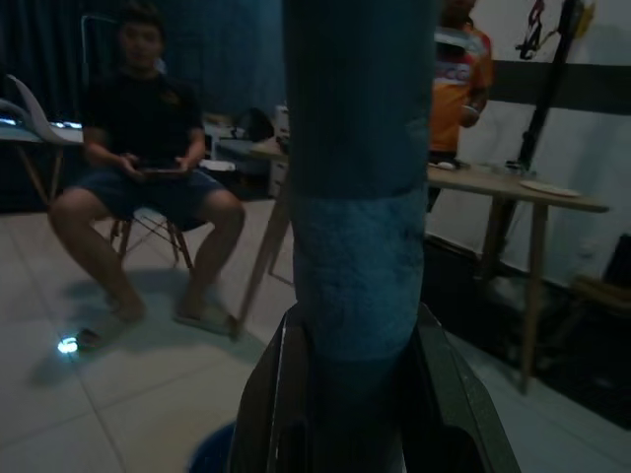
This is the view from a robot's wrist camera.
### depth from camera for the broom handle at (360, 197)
Depth: 3.1 inches.

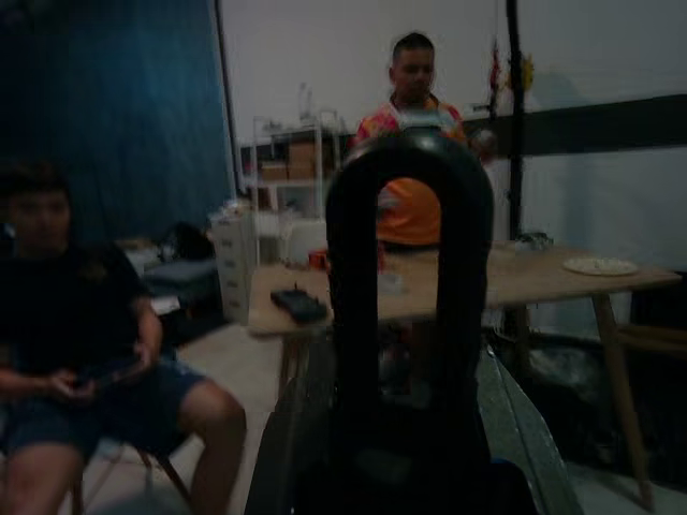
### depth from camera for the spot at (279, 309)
Depth: 41.9 inches.

